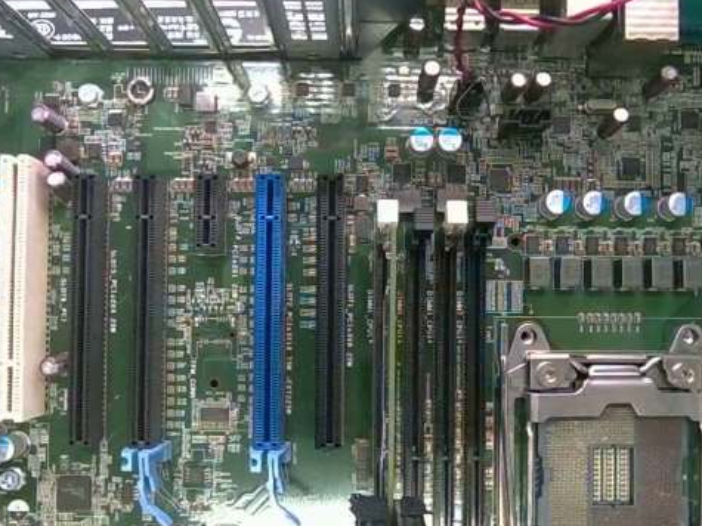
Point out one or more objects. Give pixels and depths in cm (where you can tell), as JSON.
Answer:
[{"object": "processor socket", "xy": [614, 455], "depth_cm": 19.3}, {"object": "ram", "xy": [392, 365]}]

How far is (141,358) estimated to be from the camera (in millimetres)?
199

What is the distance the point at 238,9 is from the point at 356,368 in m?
0.120

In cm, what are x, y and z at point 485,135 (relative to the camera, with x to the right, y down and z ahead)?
(4.7, -4.5, 20.7)

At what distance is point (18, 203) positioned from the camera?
193mm

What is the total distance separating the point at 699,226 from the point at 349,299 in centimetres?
12.6

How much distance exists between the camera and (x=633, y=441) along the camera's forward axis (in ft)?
0.635

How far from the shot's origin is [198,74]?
210 millimetres

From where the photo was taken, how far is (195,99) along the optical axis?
0.686 feet

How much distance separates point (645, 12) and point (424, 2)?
6.9cm

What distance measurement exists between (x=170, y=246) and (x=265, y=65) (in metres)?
0.072

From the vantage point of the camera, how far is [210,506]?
0.196m

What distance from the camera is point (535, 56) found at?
20.8 centimetres

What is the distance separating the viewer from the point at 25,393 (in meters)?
0.189

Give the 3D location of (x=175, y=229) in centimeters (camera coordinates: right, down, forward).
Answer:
(-6.1, -1.1, 20.5)
